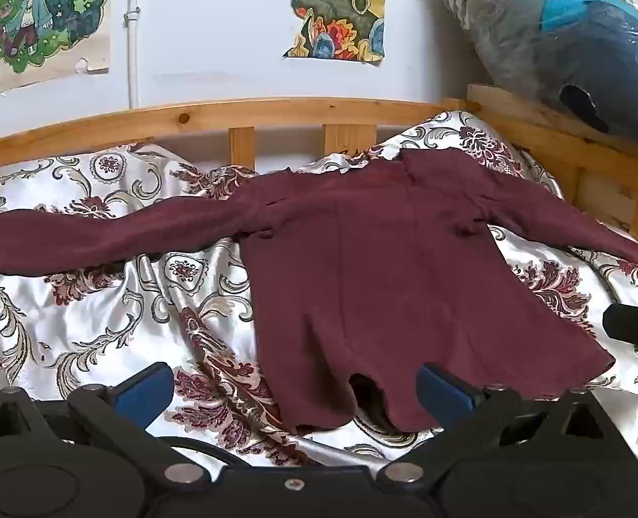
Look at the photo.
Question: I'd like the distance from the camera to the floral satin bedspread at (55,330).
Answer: The camera is separated from the floral satin bedspread at (55,330) by 29.0 centimetres.

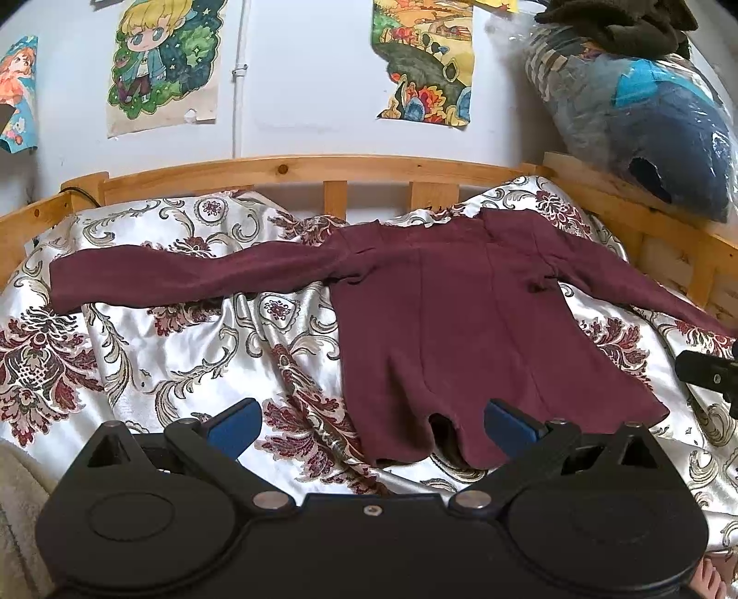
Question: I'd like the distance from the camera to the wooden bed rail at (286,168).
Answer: The camera is separated from the wooden bed rail at (286,168) by 61.0 centimetres.

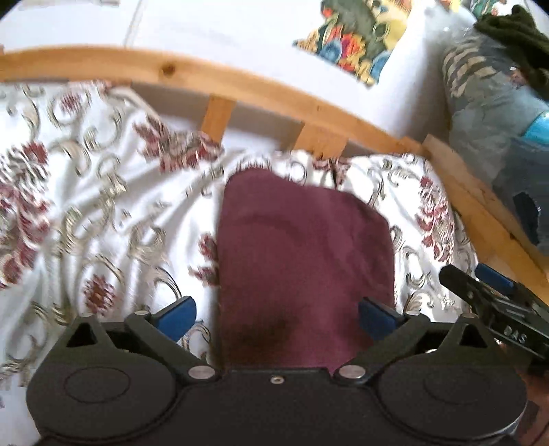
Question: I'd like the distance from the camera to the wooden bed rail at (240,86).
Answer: The camera is separated from the wooden bed rail at (240,86) by 37.8 centimetres.

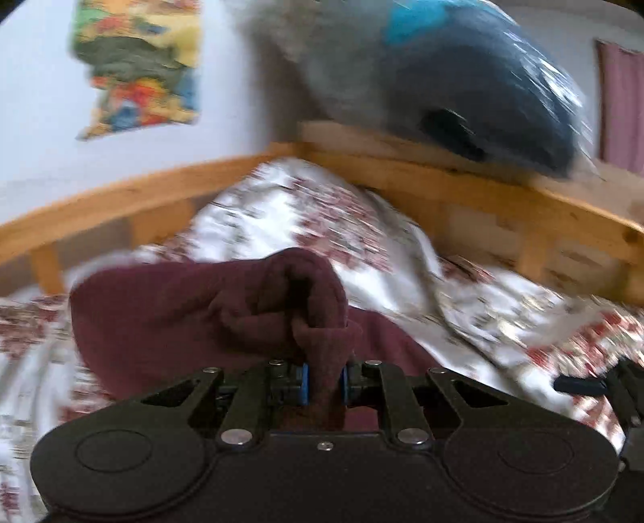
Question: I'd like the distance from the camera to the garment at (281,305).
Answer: The camera is separated from the garment at (281,305) by 14.7 centimetres.

